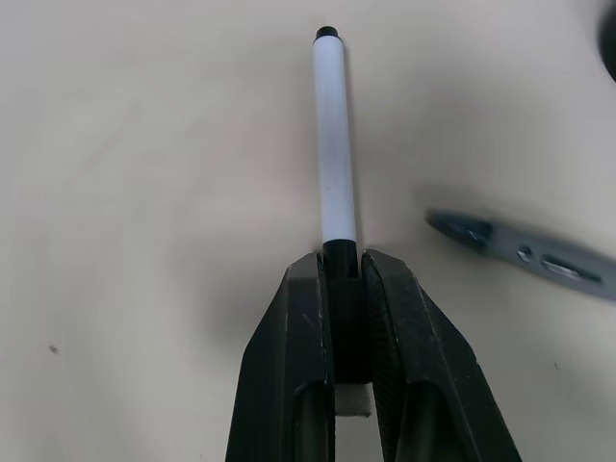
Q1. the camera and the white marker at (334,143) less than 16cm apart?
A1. Yes

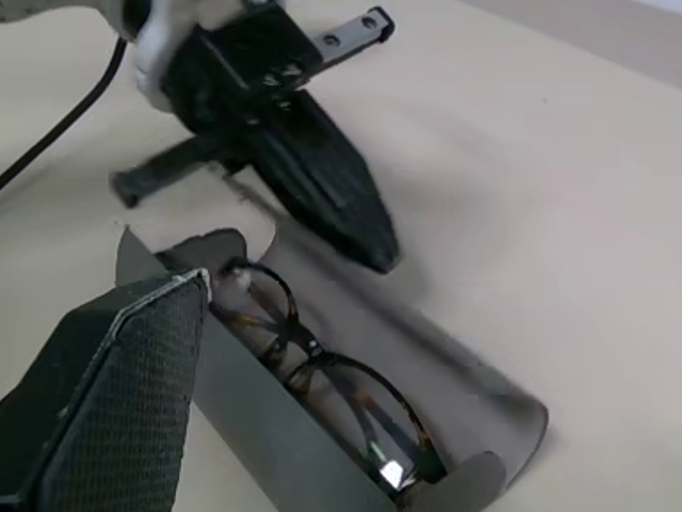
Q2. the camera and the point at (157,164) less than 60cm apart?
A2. Yes

